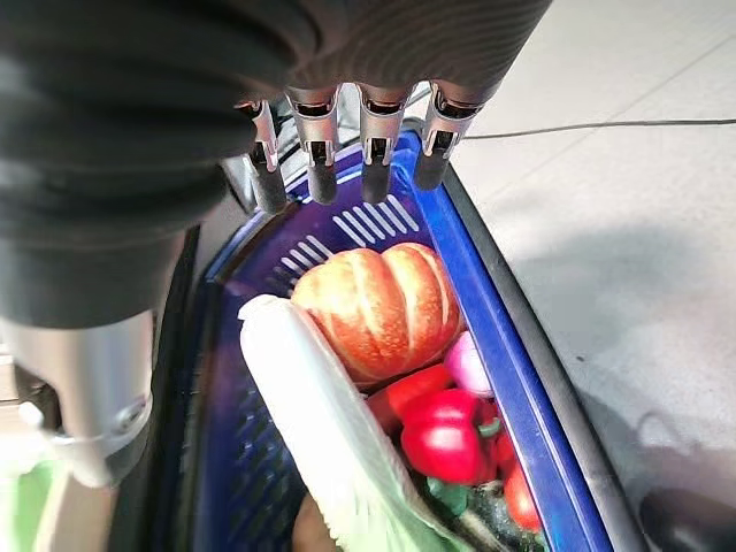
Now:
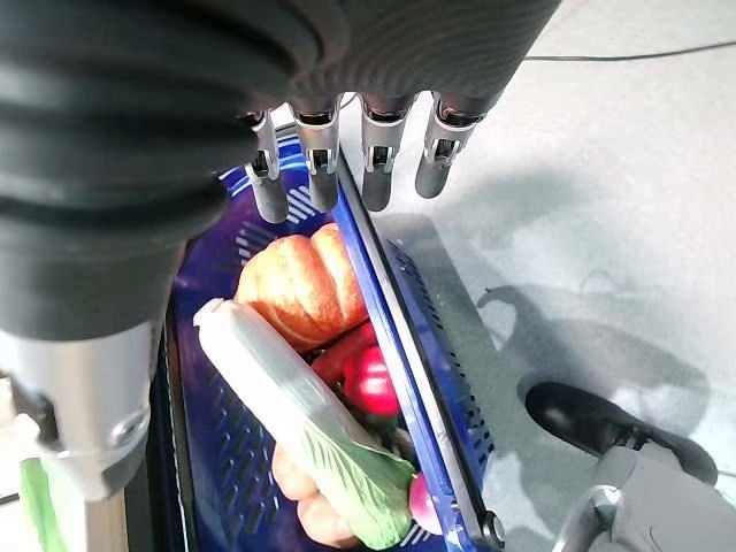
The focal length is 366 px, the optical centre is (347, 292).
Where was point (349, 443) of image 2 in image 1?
[405, 510]
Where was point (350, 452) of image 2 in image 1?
[405, 523]
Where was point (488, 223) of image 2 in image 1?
[579, 281]
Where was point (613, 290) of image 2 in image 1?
out of view
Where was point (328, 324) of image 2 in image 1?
[390, 350]
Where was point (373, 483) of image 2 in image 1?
out of view
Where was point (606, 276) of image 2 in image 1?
out of view
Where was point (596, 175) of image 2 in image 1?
[713, 236]
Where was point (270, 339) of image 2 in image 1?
[322, 348]
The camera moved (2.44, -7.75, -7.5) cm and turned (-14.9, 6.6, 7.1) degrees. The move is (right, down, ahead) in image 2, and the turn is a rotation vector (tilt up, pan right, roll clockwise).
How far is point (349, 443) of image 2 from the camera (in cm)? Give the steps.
Same point in image 1: (405, 510)
Lens distortion: small
Corrected for the turn = (405, 510) rotated by (14.9, -6.6, -7.1) degrees = (376, 389)
Disparity in y = 389 - 443 = -54 px
Pixels from centre = 389 - 292 = 97 px
Depth = (focal length * move down - pixels from centre * move ahead) / disparity = (366 * (-7.75) - 97 * (-7.5)) / (-54) = (-2836.5 - (-727.5)) / (-54) = -2109 / (-54) = 39.1 cm
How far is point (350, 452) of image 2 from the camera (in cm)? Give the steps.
Same point in image 1: (405, 523)
Lens distortion: small
Corrected for the turn = (405, 523) rotated by (14.9, -6.6, -7.1) degrees = (377, 399)
Disparity in y = 399 - 452 = -53 px
Pixels from centre = 399 - 292 = 107 px
Depth = (focal length * move down - pixels from centre * move ahead) / disparity = (366 * (-7.75) - 107 * (-7.5)) / (-53) = (-2836.5 - (-802.5)) / (-53) = -2034 / (-53) = 38.4 cm
